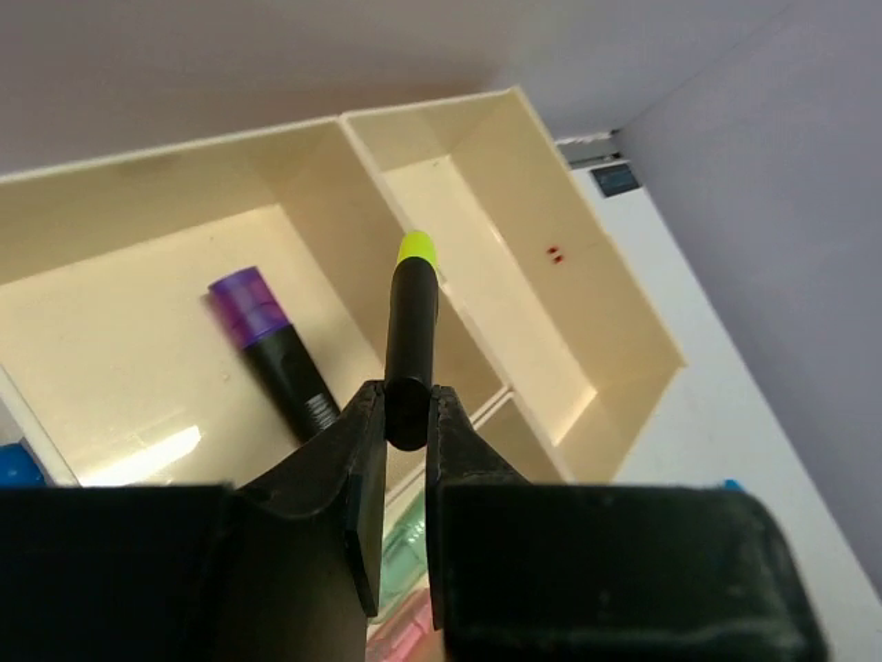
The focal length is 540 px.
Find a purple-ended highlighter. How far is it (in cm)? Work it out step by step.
Position in the image: (250, 311)
Opposite edges: (251, 367), (298, 338)
Size in the image = √((298 − 251)² + (367 − 338)²) = 55 px
True size ≈ 2.4 cm
Distance = focal length × true size ÷ size in the image = 540 × 2.4 ÷ 55 = 23.6 cm
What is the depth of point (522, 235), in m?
0.40
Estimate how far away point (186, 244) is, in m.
0.25
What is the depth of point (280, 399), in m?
0.24
